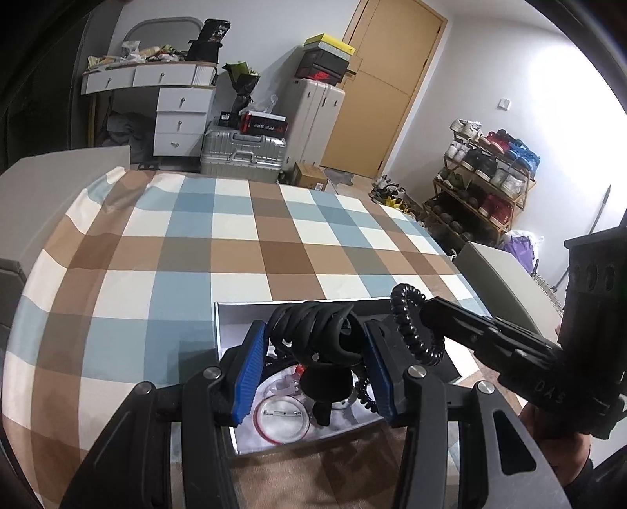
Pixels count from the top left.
**the spot at 277,152 vs the spot at 351,116, which is further away**
spot at 351,116

**Is it the spot at 194,343 or the spot at 357,65 that's farther from the camera?**
spot at 357,65

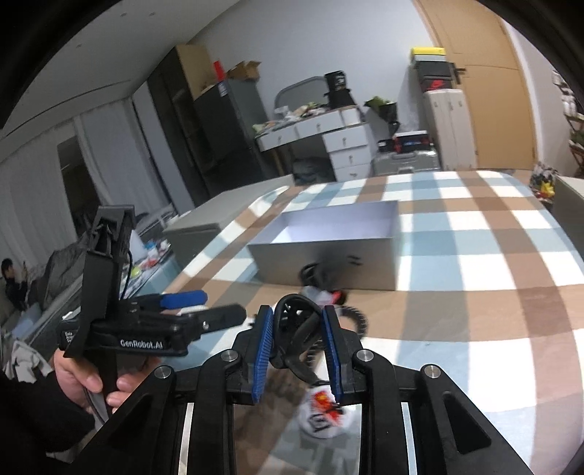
**the spot at 108,217 vs the spot at 142,200, which is further away**
spot at 142,200

**Is it the spot at 438,168 or the spot at 175,267 that's farther from the camera?**
spot at 438,168

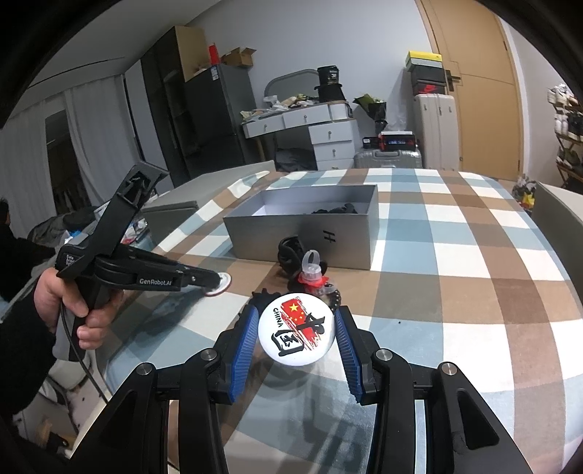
**the spot at 199,310 vs the spot at 216,127, which is further away**
spot at 216,127

**Is it the spot at 403,359 or the spot at 315,147 that's farther from the camera?**
spot at 315,147

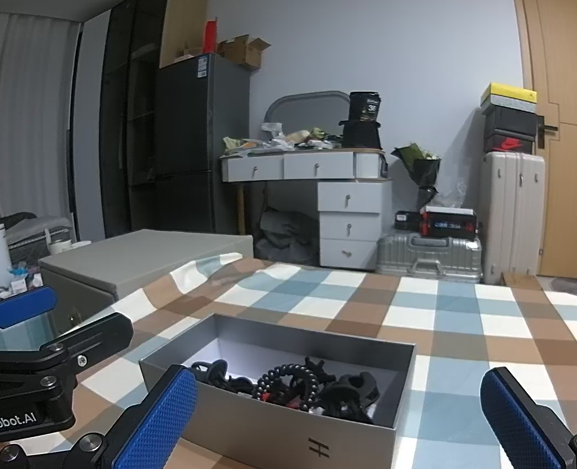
**the spot at 451,294 vs the spot at 347,432, which is further away**
spot at 451,294

**Is it the spot at 531,230 or the spot at 391,312 that's farther from the camera?**
spot at 531,230

